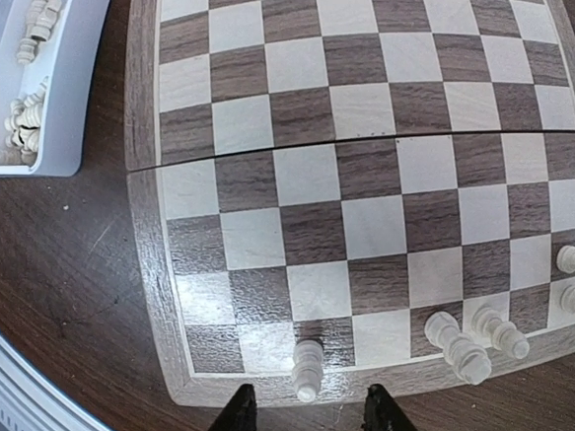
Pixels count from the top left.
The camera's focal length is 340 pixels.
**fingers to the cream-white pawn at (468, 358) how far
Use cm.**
Approximately 7.1 cm.

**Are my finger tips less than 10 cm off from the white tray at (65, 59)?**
No.

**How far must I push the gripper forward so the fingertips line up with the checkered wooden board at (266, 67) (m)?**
Approximately 0.116 m.

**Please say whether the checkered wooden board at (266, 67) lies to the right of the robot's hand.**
No.

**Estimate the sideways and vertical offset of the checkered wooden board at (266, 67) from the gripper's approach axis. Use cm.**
Left by 2.2 cm, then up by 9.6 cm.

